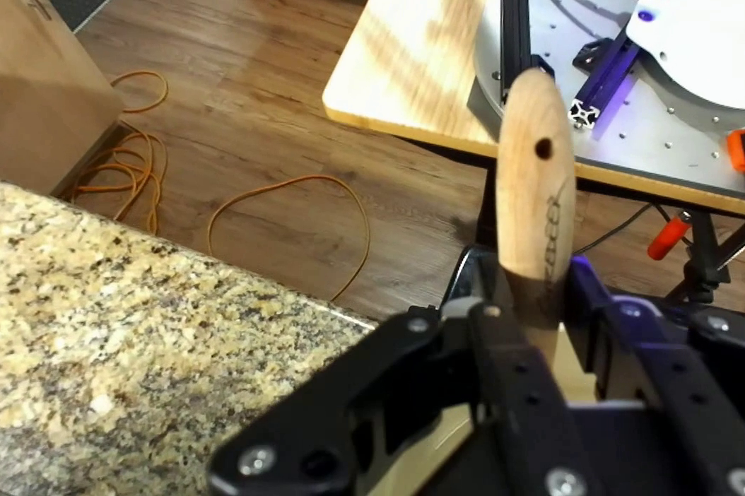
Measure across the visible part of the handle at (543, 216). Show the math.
Actual size ~ 2.2 cm
Edges: (497, 216), (573, 216)
Apparent size = 573 - 497 = 76 px
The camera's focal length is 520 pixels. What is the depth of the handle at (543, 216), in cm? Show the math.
Depth = focal length * actual size / apparent size = 520 * 2.2 / 76 = 15.1 cm
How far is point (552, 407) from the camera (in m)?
0.09
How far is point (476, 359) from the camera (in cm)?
11.2
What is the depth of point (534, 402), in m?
0.09
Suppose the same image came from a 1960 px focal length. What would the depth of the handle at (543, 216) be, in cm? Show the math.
Depth = focal length * actual size / apparent size = 1960 * 2.2 / 76 = 56.7 cm
